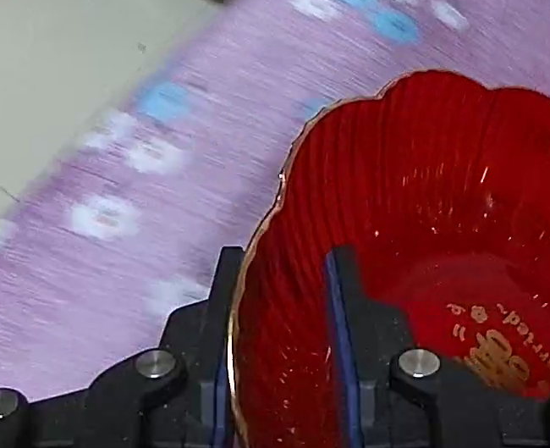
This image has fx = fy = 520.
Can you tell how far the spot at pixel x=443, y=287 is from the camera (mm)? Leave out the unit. 161
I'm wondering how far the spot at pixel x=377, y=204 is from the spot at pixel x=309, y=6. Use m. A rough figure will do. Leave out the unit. 0.13
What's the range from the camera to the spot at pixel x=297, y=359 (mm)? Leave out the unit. 119
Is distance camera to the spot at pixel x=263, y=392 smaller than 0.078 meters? no
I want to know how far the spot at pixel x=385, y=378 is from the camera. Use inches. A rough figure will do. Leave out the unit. 3
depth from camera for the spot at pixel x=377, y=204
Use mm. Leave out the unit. 145
